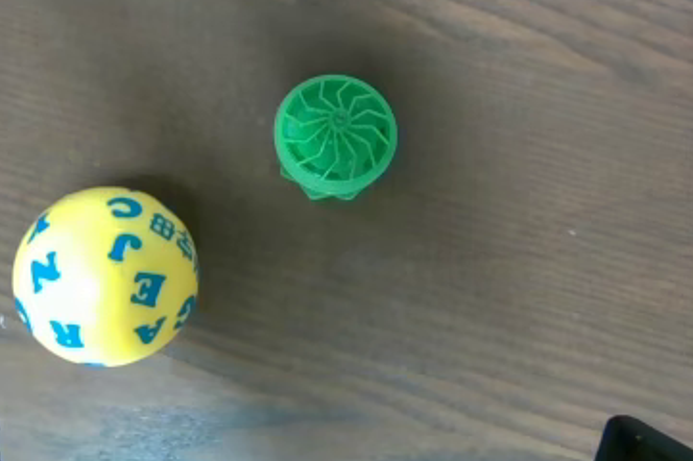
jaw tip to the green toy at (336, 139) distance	18 cm
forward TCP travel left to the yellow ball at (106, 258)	11 cm
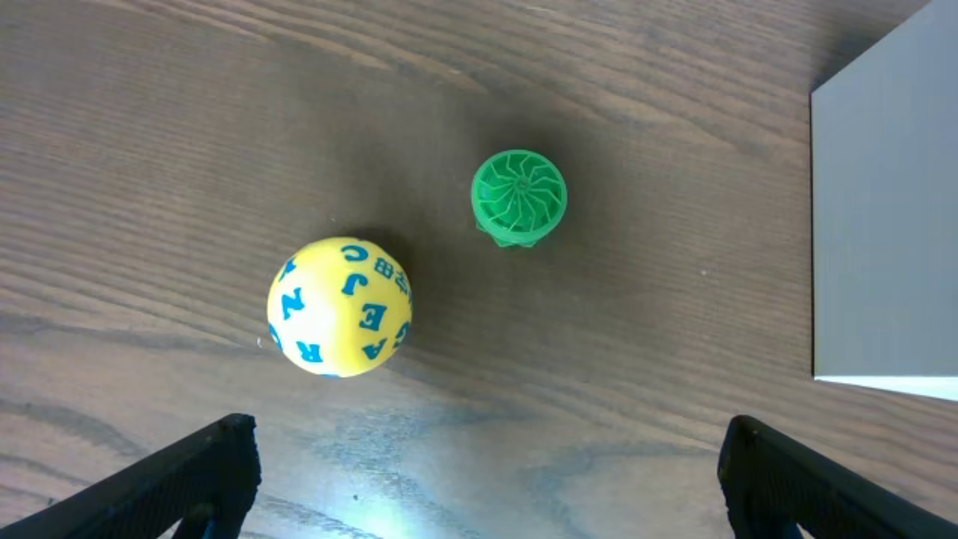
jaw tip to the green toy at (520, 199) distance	18 cm
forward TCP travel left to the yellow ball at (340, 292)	11 cm
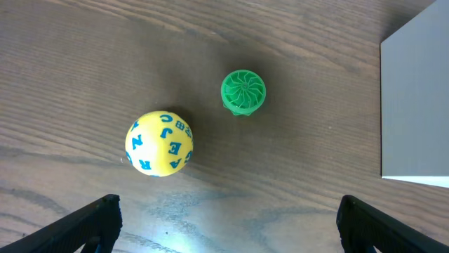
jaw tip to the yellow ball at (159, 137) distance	13 cm
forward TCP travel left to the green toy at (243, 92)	18 cm
